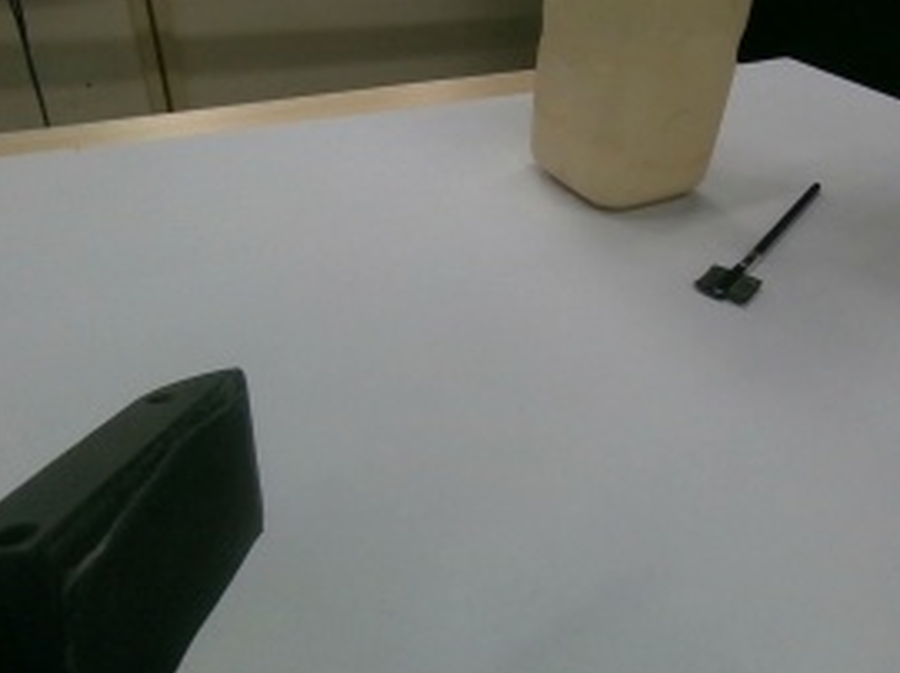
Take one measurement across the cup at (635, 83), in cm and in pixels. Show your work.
Real size ≈ 9.7 cm
Opposite edges: (538, 71), (727, 95)
Apparent size = √((727 - 538)² + (95 - 71)²) = 191 px
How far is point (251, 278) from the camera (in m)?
0.30
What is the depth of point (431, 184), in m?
0.39
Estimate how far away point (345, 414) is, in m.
0.24
